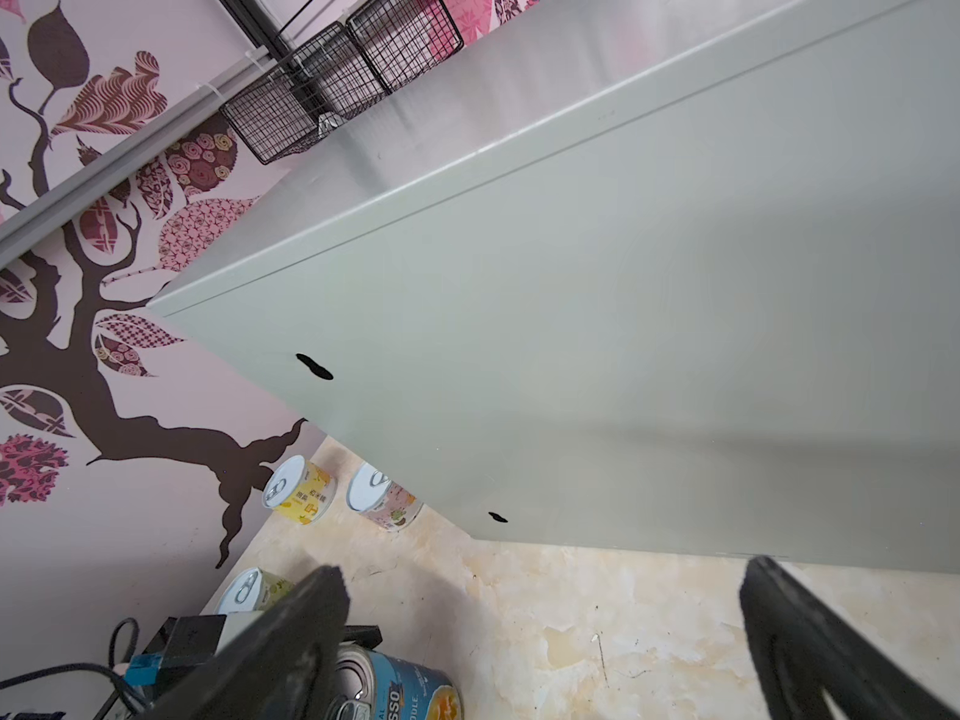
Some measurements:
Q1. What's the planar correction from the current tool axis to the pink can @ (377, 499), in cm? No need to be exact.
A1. It's 19 centimetres to the left and 28 centimetres down.

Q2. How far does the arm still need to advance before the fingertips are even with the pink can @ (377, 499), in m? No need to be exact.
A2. 0.30 metres from the fingertips.

